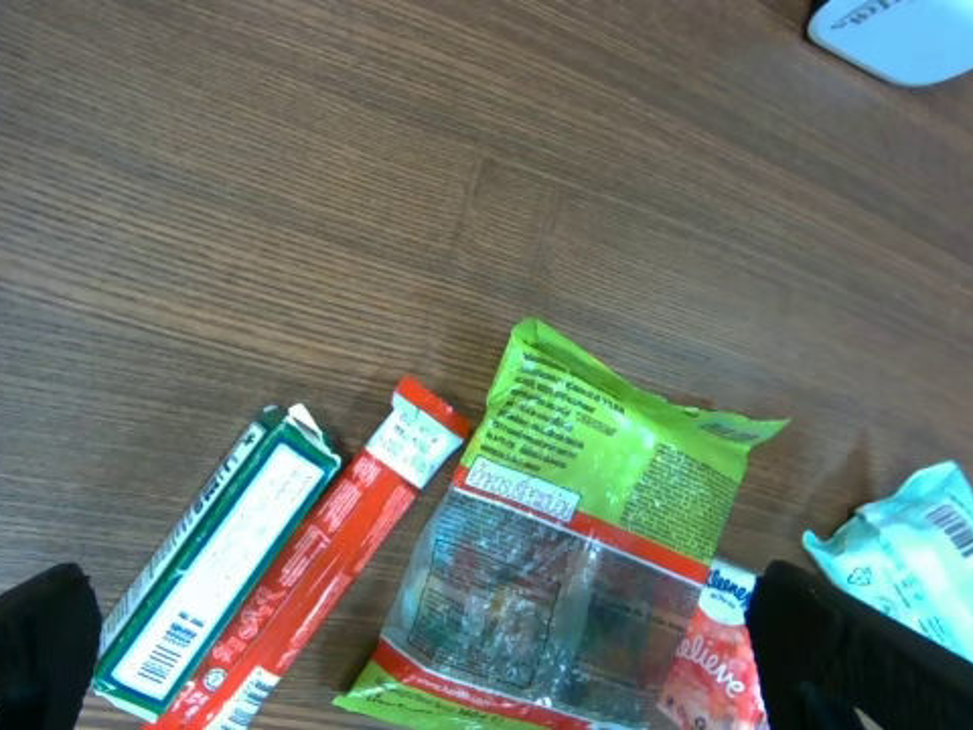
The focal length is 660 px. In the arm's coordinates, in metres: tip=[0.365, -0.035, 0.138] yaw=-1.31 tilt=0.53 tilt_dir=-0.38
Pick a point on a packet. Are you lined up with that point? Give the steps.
Packet: pixel (558, 568)
Spot straight below the gripper: (299, 458)
Error right in the picture: about 0.105 m
Error up in the picture: about -0.053 m
Picture right, in the arm's axes = (cos(yaw), sin(yaw)) = (cos(-1.31), sin(-1.31)) = (0.258, -0.966)
Picture up, in the arm's axes = (-sin(yaw), cos(yaw)) = (0.966, 0.258)
Move = error right * picture right + error up * picture up = 0.105 * (0.258, -0.966) + (-0.053) * (0.966, 0.258) = (-0.024, -0.115) m
Goal = tip + move = (0.365, -0.035) + (-0.024, -0.115) = (0.341, -0.150) m
Distance to move = sqrt((-0.024)^2 + (-0.115)^2) = 0.117 m
Lined up (within 0.02 m)? 0.117 >= 0.02, so no
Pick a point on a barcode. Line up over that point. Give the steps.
Barcode: pixel (945, 518)
Spot straight below the gripper: (299, 458)
Error right in the picture: about 0.308 m
Error up in the picture: about -0.045 m
Picture right, in the arm's axes = (cos(yaw), sin(yaw)) = (cos(-1.31), sin(-1.31)) = (0.258, -0.966)
Picture up, in the arm's axes = (-sin(yaw), cos(yaw)) = (0.966, 0.258)
Move = error right * picture right + error up * picture up = 0.308 * (0.258, -0.966) + (-0.045) * (0.966, 0.258) = (0.036, -0.309) m
Goal = tip + move = (0.365, -0.035) + (0.036, -0.309) = (0.401, -0.344) m
Distance to move = sqrt(0.036^2 + (-0.309)^2) = 0.311 m
Already lined up (within 0.02 m)? 0.311 >= 0.02, so no
